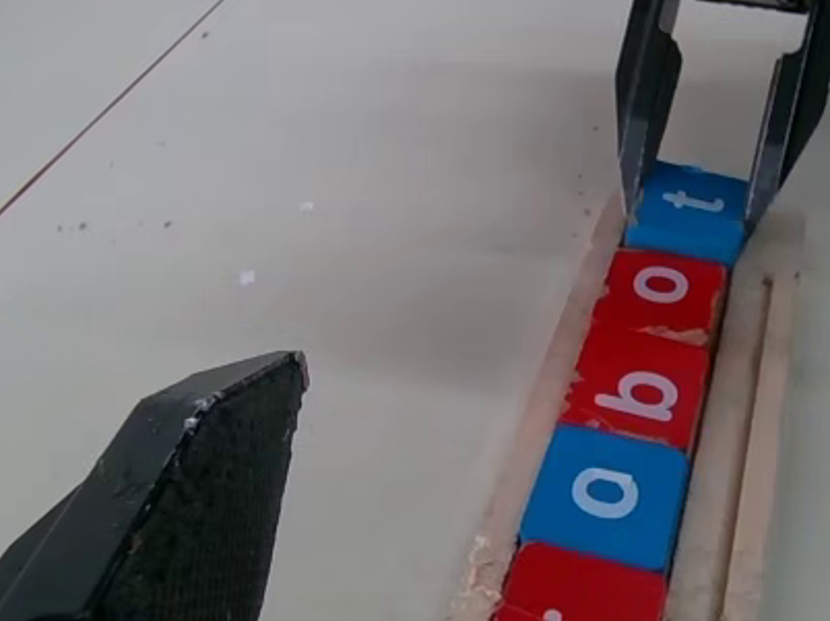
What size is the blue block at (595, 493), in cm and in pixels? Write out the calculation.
True size: about 3.2 cm
Edges: (537, 480), (680, 513)
Size in pixels = sqrt((680 - 537)^2 + (513 - 480)^2) = 147 px
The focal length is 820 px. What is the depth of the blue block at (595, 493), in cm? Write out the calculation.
Distance from the camera = focal length * true size / size in pixels = 820 * 3.2 / 147 = 17.9 cm
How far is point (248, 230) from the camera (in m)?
0.26
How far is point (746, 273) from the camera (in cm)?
23.0
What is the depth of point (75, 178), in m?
0.28
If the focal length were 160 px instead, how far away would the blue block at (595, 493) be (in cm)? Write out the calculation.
Distance from the camera = focal length * true size / size in pixels = 160 * 3.2 / 147 = 3.5 cm
